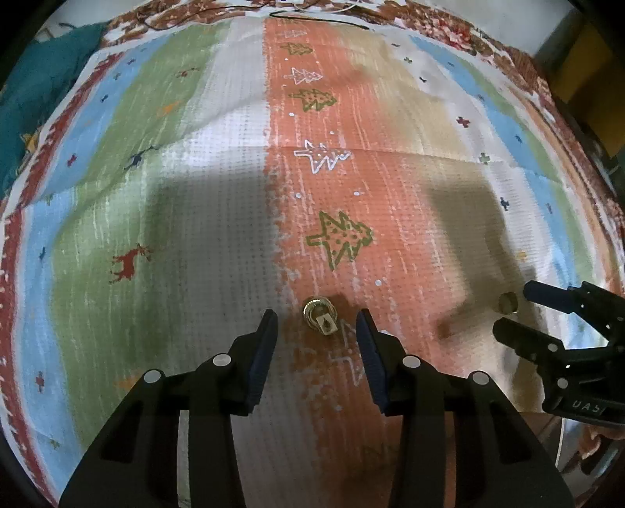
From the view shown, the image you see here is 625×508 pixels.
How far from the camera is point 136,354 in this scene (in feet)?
0.342

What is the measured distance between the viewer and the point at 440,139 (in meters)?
0.202

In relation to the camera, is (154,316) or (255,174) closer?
(154,316)

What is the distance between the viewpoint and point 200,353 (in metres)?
0.114

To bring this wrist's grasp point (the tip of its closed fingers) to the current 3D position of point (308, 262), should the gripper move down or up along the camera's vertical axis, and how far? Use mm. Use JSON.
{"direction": "up", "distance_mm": 32}

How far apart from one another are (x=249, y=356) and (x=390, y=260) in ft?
0.349

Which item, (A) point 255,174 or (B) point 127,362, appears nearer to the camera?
(B) point 127,362

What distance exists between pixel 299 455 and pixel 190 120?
256 mm

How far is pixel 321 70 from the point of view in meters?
0.215

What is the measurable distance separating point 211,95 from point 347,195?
169 millimetres

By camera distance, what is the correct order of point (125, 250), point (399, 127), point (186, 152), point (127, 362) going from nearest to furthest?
point (127, 362)
point (125, 250)
point (186, 152)
point (399, 127)

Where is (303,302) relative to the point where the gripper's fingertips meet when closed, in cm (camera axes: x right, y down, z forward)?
(-0.7, -1.0, 0.3)

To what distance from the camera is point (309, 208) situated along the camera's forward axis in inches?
6.01

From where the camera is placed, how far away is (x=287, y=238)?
5.70 inches

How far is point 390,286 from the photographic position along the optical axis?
0.144 m

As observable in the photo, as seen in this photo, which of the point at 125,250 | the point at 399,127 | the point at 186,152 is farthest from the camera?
the point at 399,127

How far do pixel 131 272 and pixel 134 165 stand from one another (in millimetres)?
81

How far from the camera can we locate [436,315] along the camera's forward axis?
0.466 ft

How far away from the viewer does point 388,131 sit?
0.191m

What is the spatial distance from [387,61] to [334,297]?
1.149 feet

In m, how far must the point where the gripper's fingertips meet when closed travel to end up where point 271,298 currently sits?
0.028

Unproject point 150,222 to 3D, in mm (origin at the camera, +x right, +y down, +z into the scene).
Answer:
(-111, -24, 132)

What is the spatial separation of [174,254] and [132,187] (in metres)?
0.067

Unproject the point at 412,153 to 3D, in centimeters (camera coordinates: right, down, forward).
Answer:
(8.5, -9.2, 18.6)

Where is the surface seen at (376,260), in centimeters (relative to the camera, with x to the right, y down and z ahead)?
(3.8, 0.2, 14.8)

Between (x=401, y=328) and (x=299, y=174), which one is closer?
(x=401, y=328)

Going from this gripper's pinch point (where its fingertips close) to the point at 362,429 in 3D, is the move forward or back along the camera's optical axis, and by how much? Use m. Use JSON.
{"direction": "back", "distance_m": 0.019}
